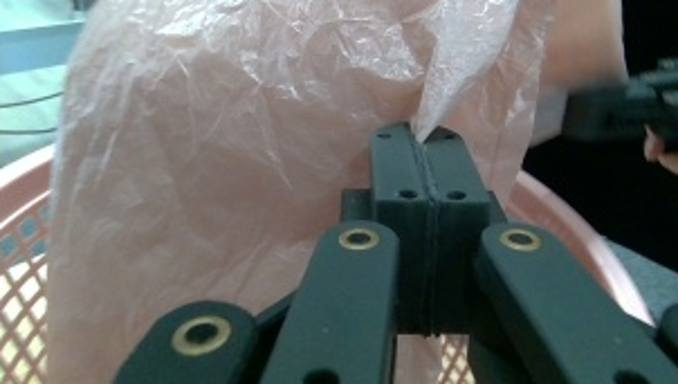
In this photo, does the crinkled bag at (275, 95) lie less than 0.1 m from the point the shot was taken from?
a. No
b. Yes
a
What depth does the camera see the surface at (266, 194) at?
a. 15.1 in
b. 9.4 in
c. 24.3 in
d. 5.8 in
d
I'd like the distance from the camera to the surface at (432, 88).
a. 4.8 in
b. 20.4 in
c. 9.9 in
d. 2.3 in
a
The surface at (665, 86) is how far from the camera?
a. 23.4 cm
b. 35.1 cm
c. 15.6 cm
a
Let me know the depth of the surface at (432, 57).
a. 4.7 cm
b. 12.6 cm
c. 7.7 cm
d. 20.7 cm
b
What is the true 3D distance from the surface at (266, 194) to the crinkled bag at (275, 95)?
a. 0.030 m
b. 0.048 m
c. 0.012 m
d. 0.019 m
a
